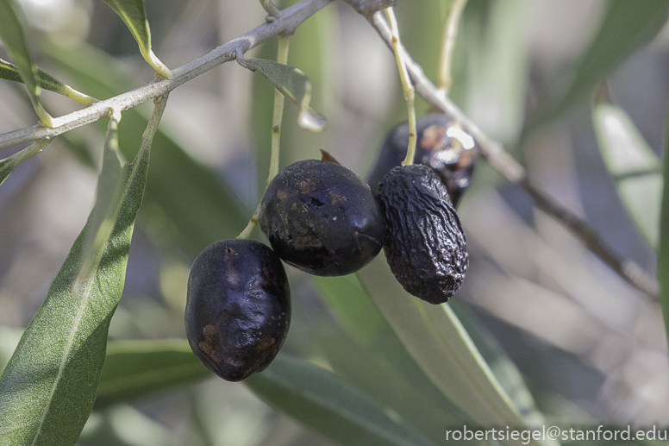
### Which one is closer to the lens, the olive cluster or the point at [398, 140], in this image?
olive cluster

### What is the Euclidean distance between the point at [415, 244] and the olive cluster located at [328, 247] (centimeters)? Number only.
1.1

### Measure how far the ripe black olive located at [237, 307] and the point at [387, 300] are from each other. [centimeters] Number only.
2.4

